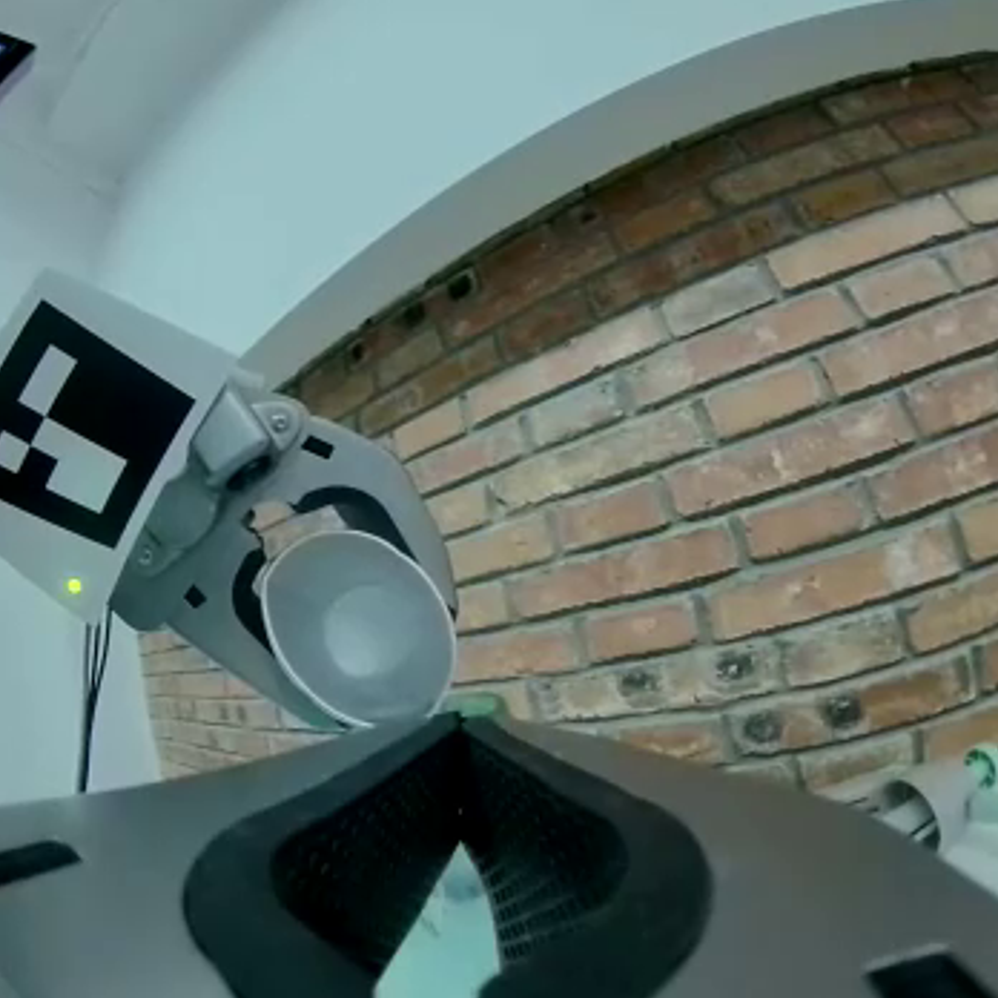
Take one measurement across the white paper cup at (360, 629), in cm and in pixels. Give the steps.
True size ≈ 6.5 cm
Opposite edges: (301, 688), (421, 569)
Apparent size = √((421 − 301)² + (688 − 569)²) = 169 px
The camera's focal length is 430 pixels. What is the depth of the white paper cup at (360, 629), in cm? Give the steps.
Distance from the camera = focal length × true size ÷ apparent size = 430 × 6.5 ÷ 169 = 16.5 cm
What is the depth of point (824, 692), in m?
0.296
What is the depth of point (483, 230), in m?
0.452
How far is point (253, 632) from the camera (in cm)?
16.1
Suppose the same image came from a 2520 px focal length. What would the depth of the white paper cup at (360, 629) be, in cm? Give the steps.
Distance from the camera = focal length × true size ÷ apparent size = 2520 × 6.5 ÷ 169 = 96.9 cm
